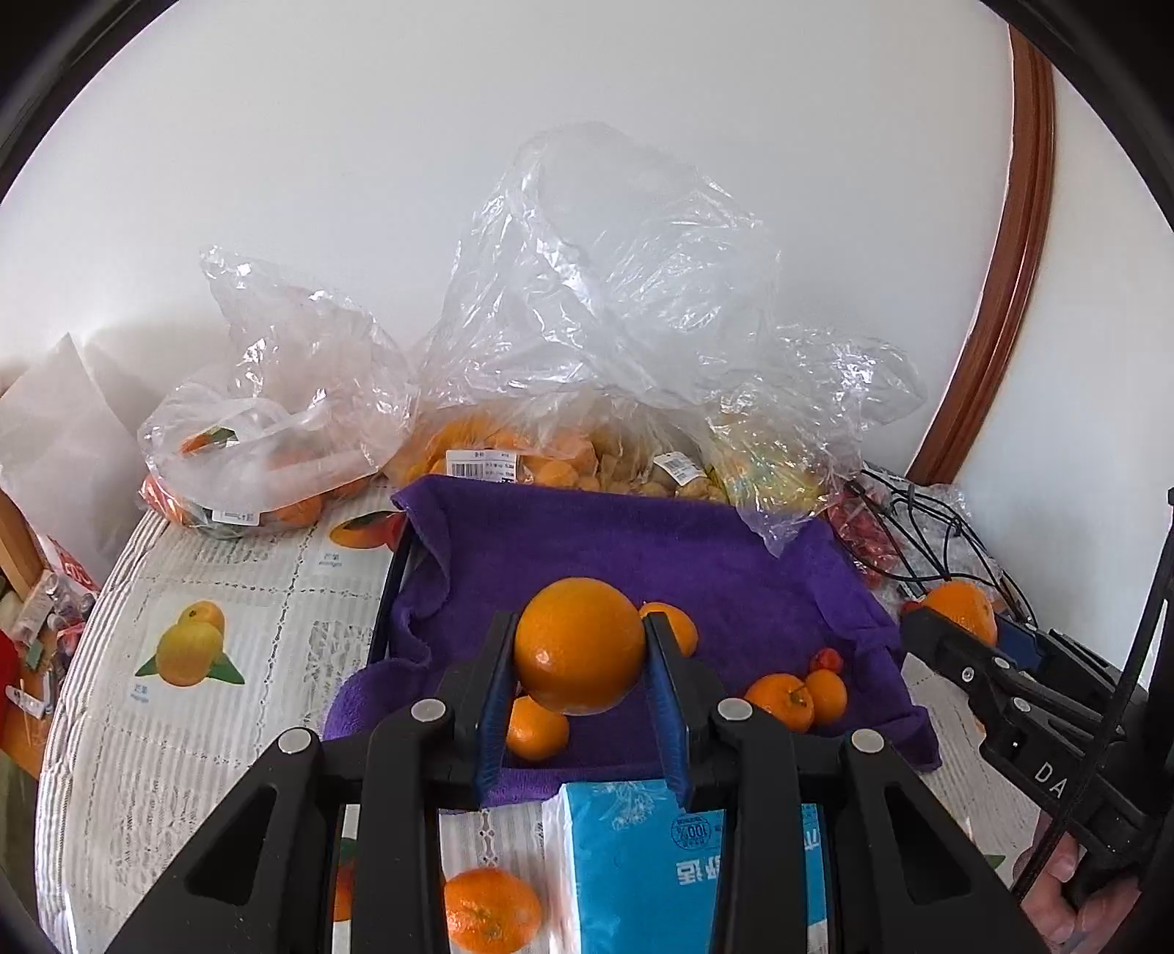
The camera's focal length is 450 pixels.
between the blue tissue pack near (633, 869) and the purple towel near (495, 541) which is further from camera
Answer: purple towel
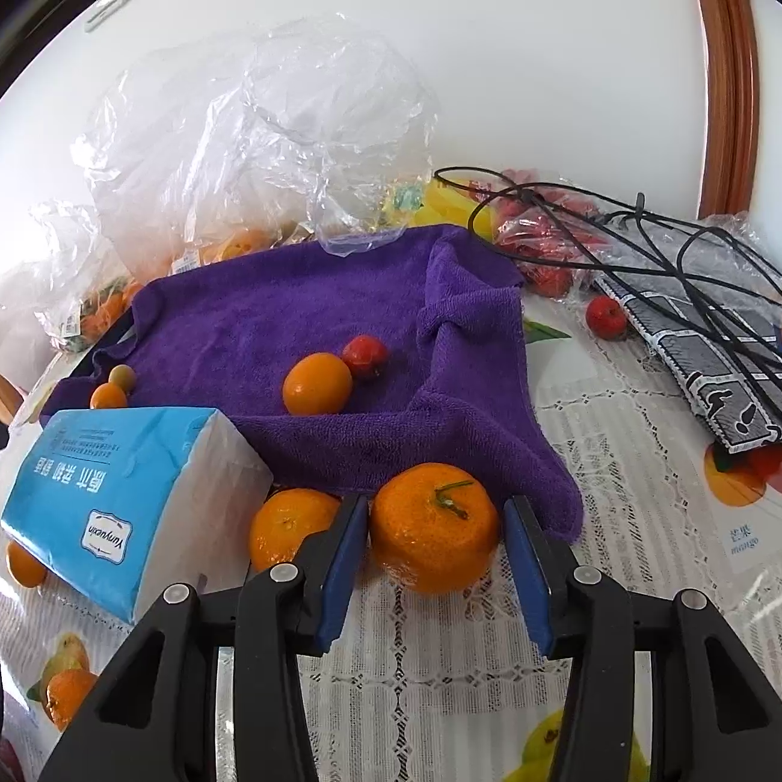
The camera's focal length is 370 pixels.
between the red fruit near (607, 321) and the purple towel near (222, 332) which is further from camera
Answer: purple towel
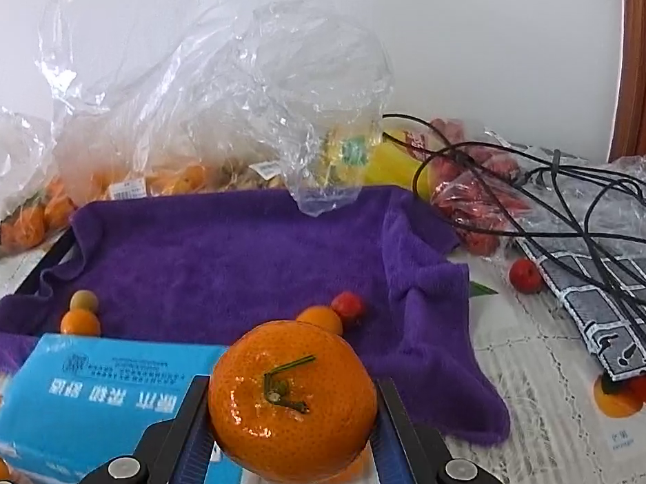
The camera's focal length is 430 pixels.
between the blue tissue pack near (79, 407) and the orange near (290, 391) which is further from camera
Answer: blue tissue pack
